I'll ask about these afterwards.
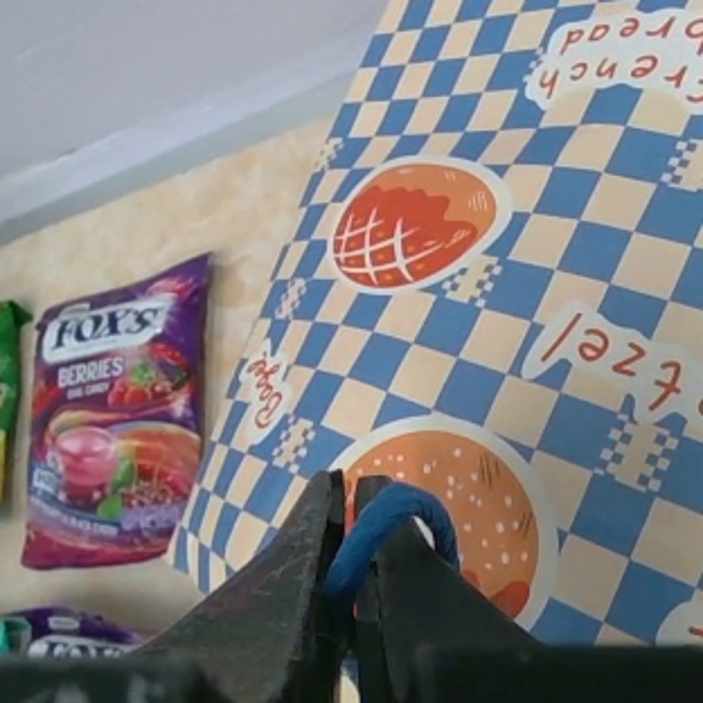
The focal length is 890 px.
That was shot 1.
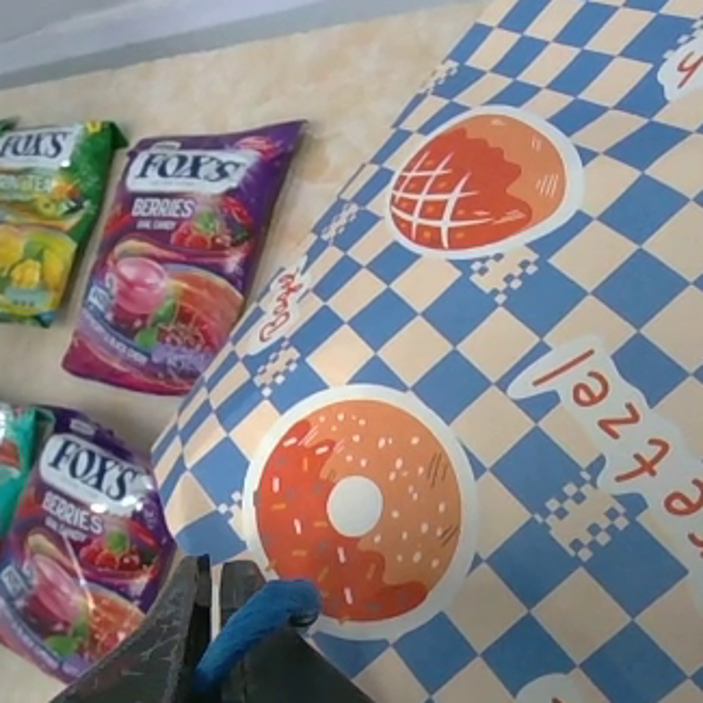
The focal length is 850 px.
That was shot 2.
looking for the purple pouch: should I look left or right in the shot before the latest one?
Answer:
left
